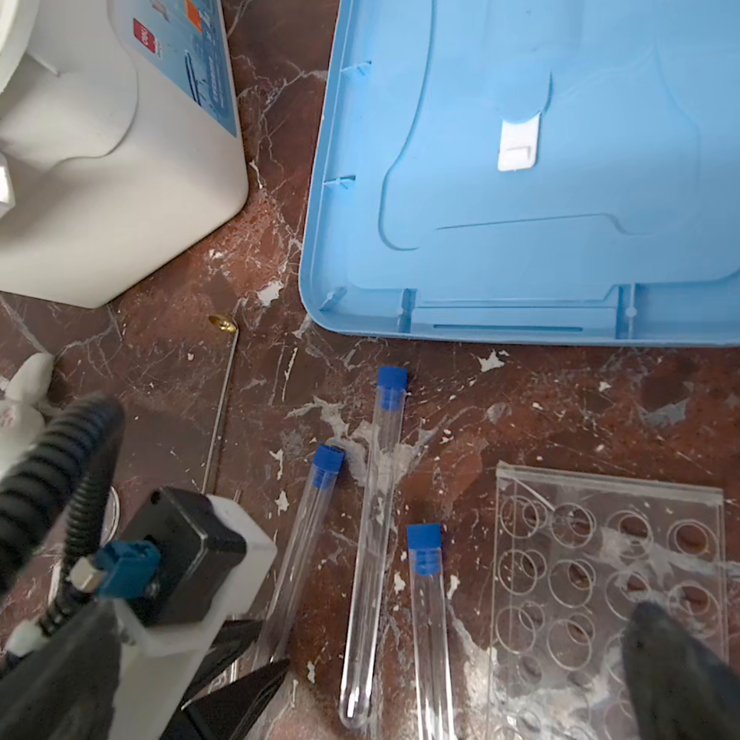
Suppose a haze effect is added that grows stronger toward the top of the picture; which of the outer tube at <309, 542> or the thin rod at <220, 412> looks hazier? the thin rod
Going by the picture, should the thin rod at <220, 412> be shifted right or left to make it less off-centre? right
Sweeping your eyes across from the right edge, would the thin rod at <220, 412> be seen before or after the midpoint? after
